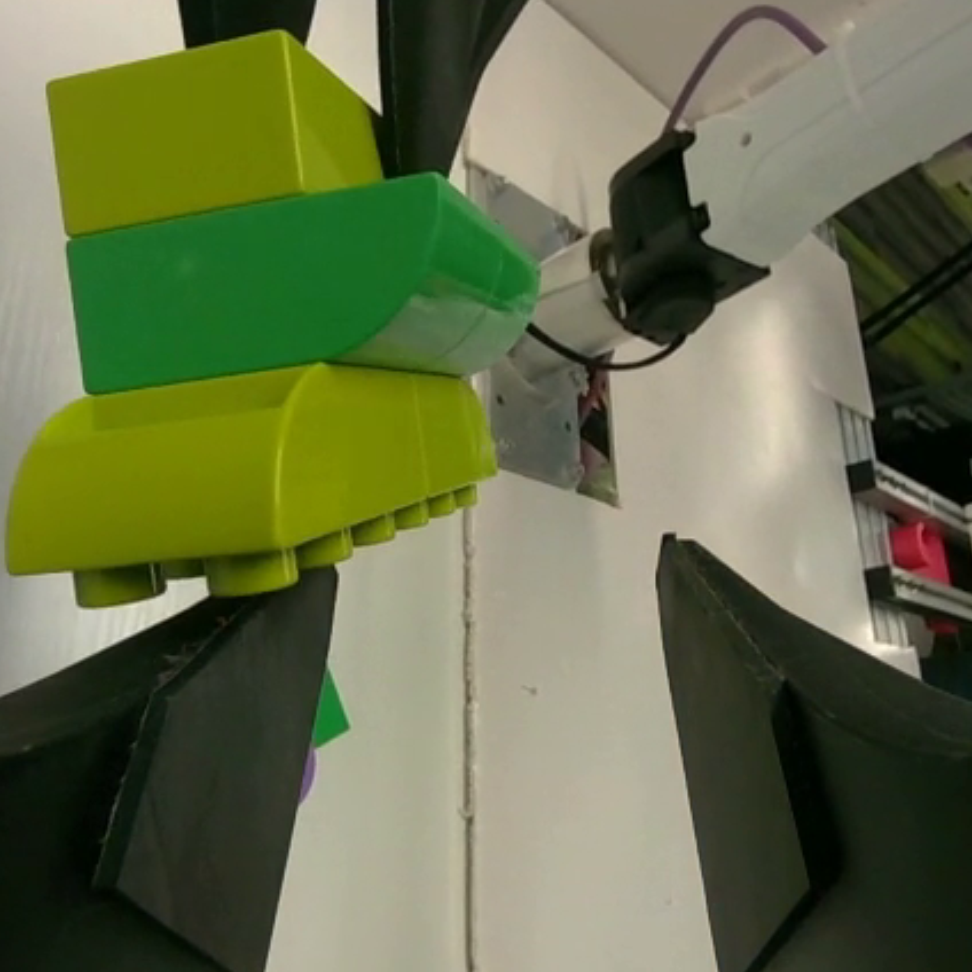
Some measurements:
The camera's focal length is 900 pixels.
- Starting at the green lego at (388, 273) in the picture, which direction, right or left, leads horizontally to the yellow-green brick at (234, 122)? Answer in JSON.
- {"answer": "left"}
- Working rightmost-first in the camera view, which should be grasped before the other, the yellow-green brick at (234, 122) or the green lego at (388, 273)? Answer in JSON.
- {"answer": "the green lego"}
